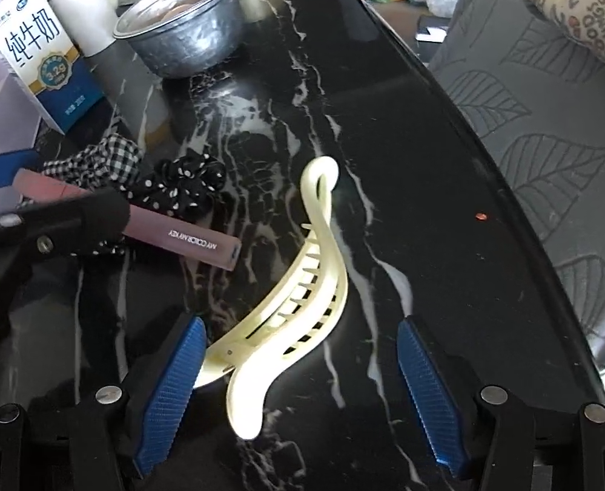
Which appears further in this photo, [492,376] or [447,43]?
[447,43]

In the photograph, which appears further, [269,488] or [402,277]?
[402,277]

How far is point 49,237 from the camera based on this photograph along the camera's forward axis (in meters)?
0.093

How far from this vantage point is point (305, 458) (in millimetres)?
116

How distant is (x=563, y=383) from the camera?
0.108 meters

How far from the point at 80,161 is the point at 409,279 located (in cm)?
18.5

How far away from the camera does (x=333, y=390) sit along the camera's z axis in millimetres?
126

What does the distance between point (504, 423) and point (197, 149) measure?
0.192 meters

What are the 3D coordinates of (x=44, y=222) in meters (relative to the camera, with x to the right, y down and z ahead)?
(-0.079, -0.006, 0.094)

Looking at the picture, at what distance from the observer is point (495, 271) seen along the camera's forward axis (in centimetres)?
13.4

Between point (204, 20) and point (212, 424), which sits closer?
point (212, 424)

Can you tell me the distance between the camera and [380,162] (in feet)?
0.559

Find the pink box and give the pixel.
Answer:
[189,238]

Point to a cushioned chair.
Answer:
[558, 80]

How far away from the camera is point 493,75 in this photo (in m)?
0.304

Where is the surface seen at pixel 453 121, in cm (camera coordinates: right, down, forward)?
(7.9, -6.3, 17.5)

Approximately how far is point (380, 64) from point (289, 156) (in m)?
0.090

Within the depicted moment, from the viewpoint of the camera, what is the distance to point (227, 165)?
7.38 inches

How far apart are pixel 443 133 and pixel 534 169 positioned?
0.168 m
